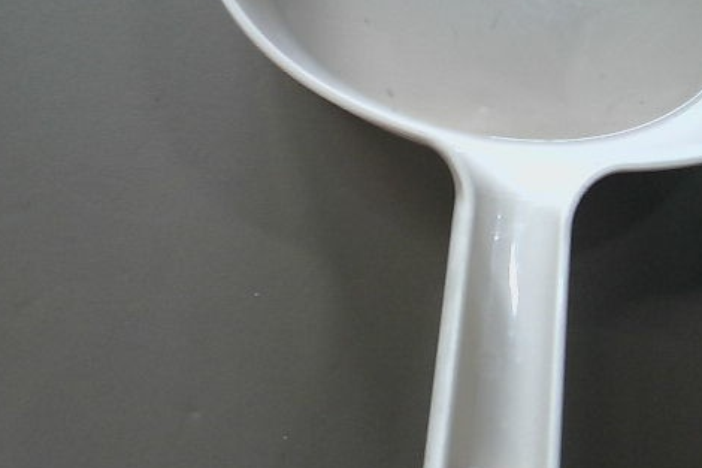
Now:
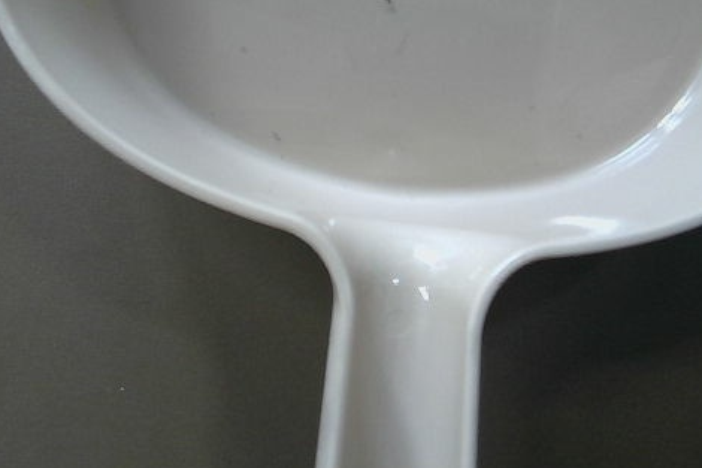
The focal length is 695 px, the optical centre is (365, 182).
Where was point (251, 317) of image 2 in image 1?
[363, 241]
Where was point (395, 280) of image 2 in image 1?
[499, 187]
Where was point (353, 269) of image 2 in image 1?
[473, 173]
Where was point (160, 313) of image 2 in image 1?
[289, 233]
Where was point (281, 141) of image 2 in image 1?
[394, 96]
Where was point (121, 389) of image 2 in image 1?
[256, 293]
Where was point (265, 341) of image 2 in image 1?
[373, 261]
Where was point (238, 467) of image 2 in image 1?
[347, 363]
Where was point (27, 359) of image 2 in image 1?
[182, 264]
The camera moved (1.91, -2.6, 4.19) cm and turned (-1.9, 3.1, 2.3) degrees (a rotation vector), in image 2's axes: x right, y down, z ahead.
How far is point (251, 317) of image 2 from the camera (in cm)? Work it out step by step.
In image 1: (363, 241)
Lens distortion: small
Corrected for the turn = (363, 241) rotated by (1.9, -3.1, -2.3) degrees = (327, 219)
Shift in y = 219 - 317 = -98 px
Pixels from centre = 219 - 182 = 37 px
Depth = (focal length * move down - pixels from centre * move ahead) / shift = (695 * (-2.6) - 37 * 4.19) / (-98) = (-1807 - 155.03) / (-98) = -1962.03 / (-98) = 20.0 cm
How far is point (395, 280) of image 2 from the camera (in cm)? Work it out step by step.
In image 1: (499, 187)
Lens distortion: small
Corrected for the turn = (499, 187) rotated by (1.9, -3.1, -2.3) degrees = (460, 159)
Shift in y = 159 - 280 = -121 px
Pixels from centre = 159 - 182 = -23 px
Depth = (focal length * move down - pixels from centre * move ahead) / shift = (695 * (-2.6) - (-23) * 4.19) / (-121) = (-1807 - (-96.37)) / (-121) = -1710.63 / (-121) = 14.1 cm
